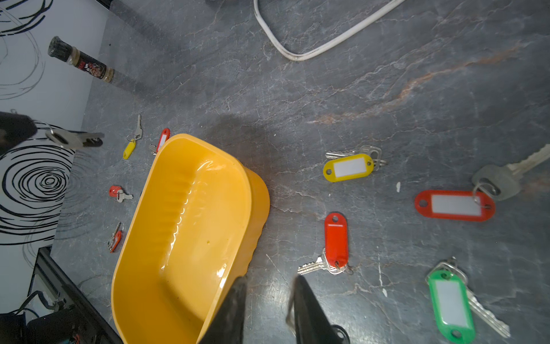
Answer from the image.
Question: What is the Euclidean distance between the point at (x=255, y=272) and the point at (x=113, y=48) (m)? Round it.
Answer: About 0.65 m, straight-line.

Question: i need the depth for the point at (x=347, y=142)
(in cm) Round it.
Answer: The depth is 21 cm.

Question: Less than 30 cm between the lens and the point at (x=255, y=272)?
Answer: yes

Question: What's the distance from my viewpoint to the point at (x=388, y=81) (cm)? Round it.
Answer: I'd say 20 cm.

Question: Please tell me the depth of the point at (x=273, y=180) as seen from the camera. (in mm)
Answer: Its depth is about 241 mm.

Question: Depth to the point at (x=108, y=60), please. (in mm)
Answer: Somewhere near 520 mm.

